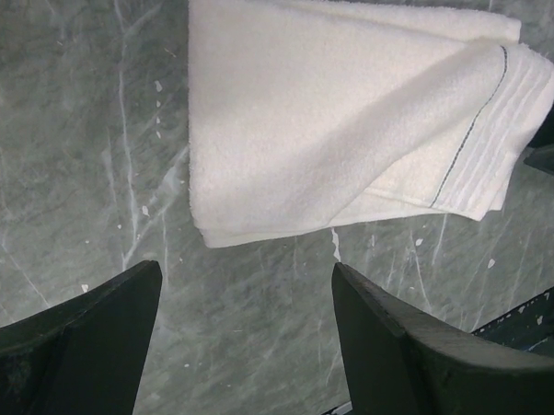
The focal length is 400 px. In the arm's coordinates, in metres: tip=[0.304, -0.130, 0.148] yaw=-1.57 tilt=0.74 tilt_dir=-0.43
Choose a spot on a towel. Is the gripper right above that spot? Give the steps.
Towel: pixel (369, 106)
Where the gripper would land: (181, 203)
Offset right in the picture ≈ 0.142 m
Offset up in the picture ≈ 0.069 m
Picture right, in the arm's axes = (cos(yaw), sin(yaw)) = (cos(-1.57), sin(-1.57)) = (0.001, -1.000)
Picture up, in the arm's axes = (-sin(yaw), cos(yaw)) = (1.000, 0.001)
Move = offset right * picture right + offset up * picture up = 0.142 * (0.001, -1.000) + 0.069 * (1.000, 0.001) = (0.069, -0.142) m
Goal = tip + move = (0.304, -0.130) + (0.069, -0.142) = (0.373, -0.272) m
Distance to move = sqrt(0.069^2 + (-0.142)^2) = 0.158 m
Lined up (within 0.02 m)? 0.158 >= 0.02, so no
